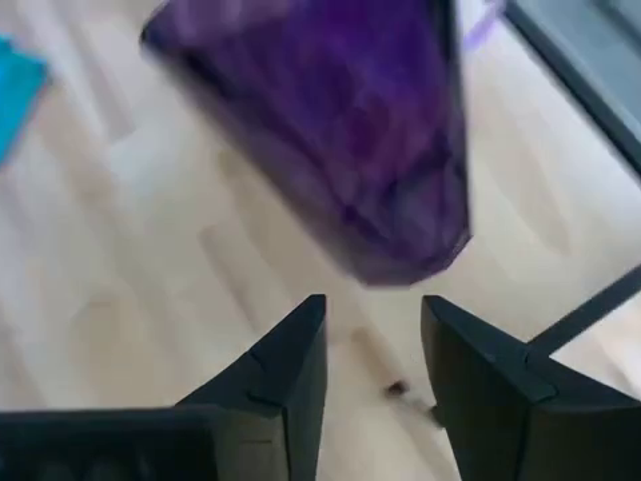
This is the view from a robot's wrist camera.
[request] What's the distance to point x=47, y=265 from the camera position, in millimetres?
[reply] 414 mm from the camera.
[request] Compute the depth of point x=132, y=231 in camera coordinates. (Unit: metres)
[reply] I'd estimate 0.421 m.
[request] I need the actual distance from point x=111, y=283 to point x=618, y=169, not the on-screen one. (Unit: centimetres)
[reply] The distance is about 41.7 cm.
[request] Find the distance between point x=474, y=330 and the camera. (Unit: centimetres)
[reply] Close to 8.3 cm.
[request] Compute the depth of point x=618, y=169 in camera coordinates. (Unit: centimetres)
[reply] 27.1 cm, roughly.
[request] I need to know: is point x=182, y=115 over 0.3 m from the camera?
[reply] yes
